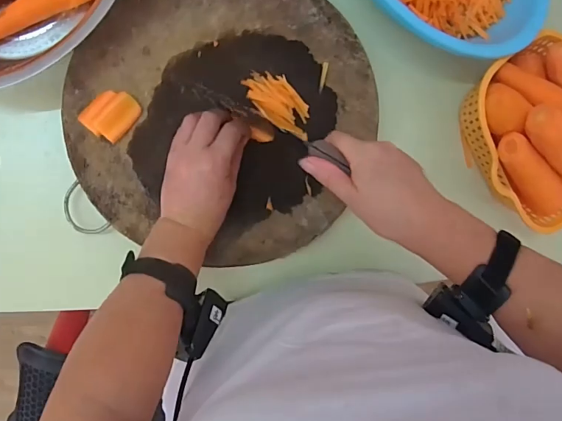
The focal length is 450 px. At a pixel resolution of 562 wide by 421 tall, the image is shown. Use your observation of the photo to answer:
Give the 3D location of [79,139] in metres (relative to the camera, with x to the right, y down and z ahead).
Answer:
(-0.209, -0.077, 0.437)

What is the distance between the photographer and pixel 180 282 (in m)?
0.384

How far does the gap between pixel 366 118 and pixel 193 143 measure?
19.9 centimetres

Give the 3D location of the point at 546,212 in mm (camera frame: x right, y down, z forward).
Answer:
(352, -2, 520)

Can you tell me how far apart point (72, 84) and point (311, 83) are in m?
0.258

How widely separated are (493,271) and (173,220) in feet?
0.952

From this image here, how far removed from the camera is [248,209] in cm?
48.6

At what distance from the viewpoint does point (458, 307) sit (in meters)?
0.365

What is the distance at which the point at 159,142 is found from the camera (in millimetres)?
460

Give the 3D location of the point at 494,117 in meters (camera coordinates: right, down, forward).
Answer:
(0.243, -0.105, 0.462)

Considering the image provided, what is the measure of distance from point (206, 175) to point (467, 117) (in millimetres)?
334

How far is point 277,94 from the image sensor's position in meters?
0.470

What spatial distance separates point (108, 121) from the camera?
43.5 centimetres

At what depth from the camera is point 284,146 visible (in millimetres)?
481

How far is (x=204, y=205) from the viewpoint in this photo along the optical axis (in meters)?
0.416

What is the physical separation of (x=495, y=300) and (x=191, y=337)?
265mm

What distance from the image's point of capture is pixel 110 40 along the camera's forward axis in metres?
0.434
